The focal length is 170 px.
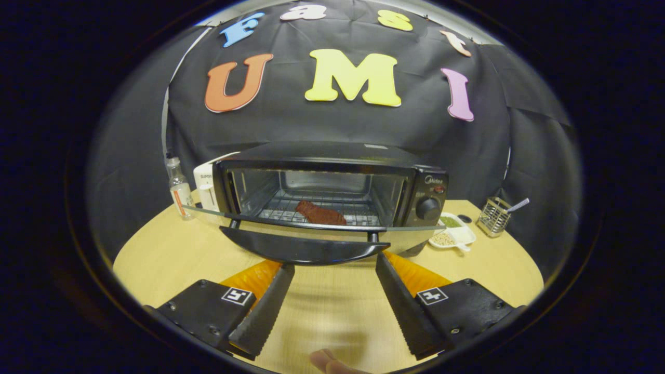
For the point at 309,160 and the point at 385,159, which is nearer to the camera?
the point at 309,160

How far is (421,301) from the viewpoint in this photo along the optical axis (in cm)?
5.8

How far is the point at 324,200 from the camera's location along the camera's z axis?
0.402 meters

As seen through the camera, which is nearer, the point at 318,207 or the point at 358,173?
the point at 358,173

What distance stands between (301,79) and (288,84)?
1.96 inches

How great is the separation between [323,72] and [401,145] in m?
0.434

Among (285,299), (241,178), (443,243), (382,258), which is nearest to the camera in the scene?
(382,258)

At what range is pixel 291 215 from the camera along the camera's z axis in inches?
12.94

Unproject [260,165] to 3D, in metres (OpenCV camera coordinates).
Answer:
(-0.102, -0.037, 0.204)

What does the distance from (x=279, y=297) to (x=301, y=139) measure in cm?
56.1

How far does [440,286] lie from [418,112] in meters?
0.658

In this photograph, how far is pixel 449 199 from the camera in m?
0.676

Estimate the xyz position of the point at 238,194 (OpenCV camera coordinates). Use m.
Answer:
(-0.160, 0.008, 0.239)

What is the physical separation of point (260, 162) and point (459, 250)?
0.441m

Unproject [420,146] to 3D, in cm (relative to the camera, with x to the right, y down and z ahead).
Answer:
(32.5, -19.2, 57.7)

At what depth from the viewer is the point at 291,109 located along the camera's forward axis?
0.516 meters

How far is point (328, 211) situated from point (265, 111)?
19.15 inches

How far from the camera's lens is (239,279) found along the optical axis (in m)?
0.084

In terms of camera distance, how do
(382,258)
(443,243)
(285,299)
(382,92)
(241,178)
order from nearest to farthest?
(382,258) < (285,299) < (241,178) < (443,243) < (382,92)

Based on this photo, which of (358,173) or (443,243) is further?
(443,243)

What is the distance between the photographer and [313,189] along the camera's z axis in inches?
17.37

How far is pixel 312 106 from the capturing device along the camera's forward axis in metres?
0.519

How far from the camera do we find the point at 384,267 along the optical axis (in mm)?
116
